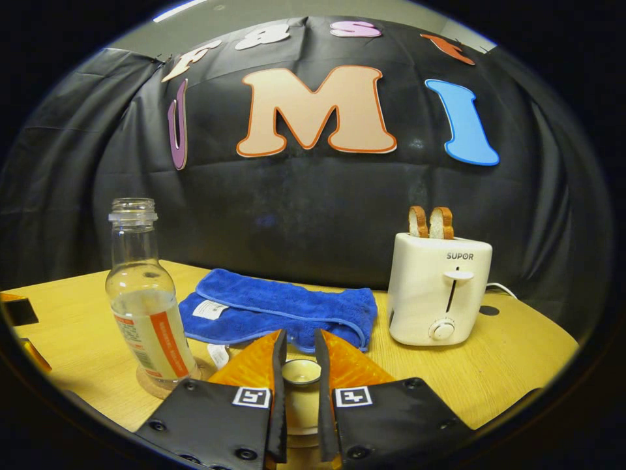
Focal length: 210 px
Guess how far pixel (363, 335) is from the lens. Measure in centimeters.

Looks like 23.8 cm.

Range to the white toaster @ (438, 287)? Measure in centimeters.

It's roughly 21.9 cm from the lens.

Let me know whether the folded blue towel @ (283, 314) is farther from the camera than 40 cm.

No

